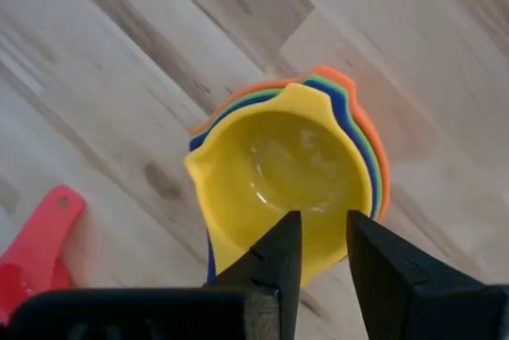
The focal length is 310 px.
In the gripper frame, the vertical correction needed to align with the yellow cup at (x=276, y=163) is 0.5cm up.
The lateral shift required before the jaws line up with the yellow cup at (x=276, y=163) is 2.1cm left.
